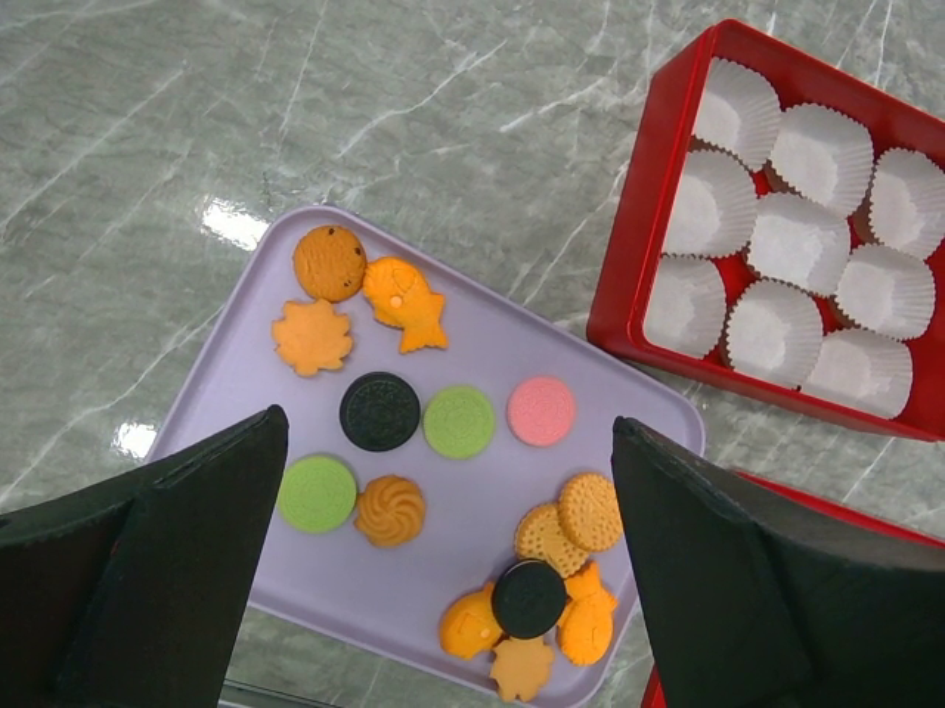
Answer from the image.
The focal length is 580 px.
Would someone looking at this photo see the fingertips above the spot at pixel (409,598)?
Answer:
Yes.
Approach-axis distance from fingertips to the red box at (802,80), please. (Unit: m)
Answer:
0.288m.
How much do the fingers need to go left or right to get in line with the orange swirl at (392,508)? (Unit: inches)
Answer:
1.6in left.
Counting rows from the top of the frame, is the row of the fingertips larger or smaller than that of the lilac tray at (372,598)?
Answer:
Smaller.
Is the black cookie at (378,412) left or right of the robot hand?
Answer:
Left.
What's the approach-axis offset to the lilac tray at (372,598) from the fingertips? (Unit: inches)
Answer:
1.0in.
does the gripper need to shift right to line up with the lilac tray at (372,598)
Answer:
No.
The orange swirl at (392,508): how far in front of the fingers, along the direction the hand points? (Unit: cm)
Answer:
6.3cm.
